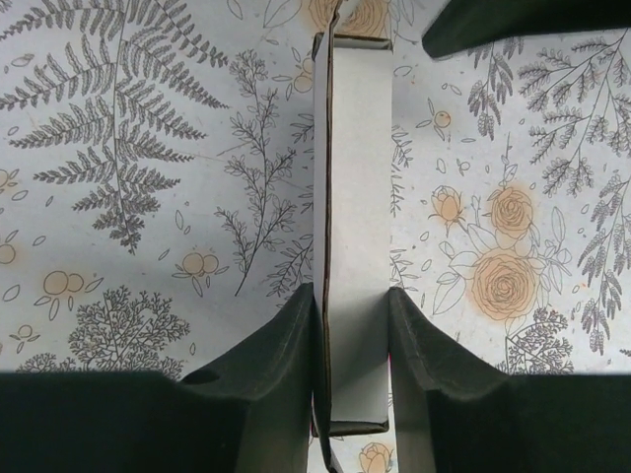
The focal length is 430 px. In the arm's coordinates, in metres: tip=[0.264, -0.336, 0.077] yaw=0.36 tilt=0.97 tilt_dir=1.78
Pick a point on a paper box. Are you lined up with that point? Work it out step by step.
Paper box: pixel (352, 59)
Going straight down, the gripper lands at: (355, 294)
Gap right in the image ≈ -0.004 m
Gap up in the image ≈ 0.076 m
Image right, in the arm's axes = (cos(yaw), sin(yaw)) = (cos(0.36), sin(0.36)) = (0.936, 0.352)
Image up, in the arm's axes = (-sin(yaw), cos(yaw)) = (-0.352, 0.936)
Move = gap right · image right + gap up · image up = -0.004 · (0.936, 0.352) + 0.076 · (-0.352, 0.936) = (-0.030, 0.070) m
Goal = tip + move = (0.264, -0.336) + (-0.030, 0.070) = (0.234, -0.266) m
Length of the move = √((-0.030)² + 0.070²) = 0.076 m
Lined up (within 0.02 m)? 0.076 ≥ 0.02, so no
